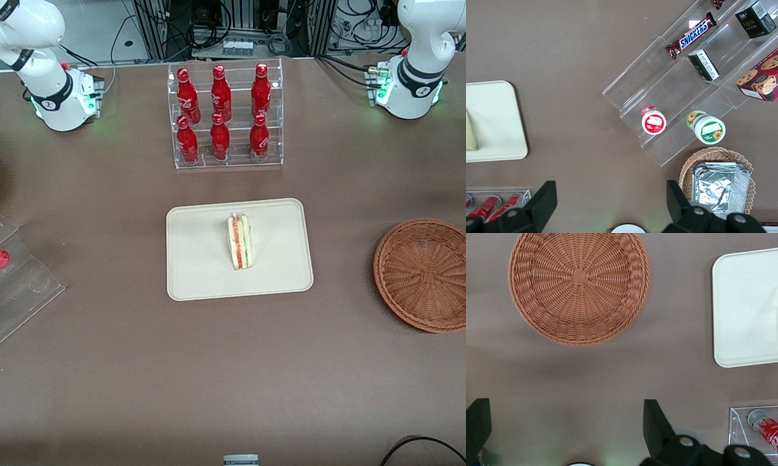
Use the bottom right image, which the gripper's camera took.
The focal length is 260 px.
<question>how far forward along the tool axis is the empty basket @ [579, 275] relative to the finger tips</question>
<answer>I'd say 42.8 centimeters.</answer>
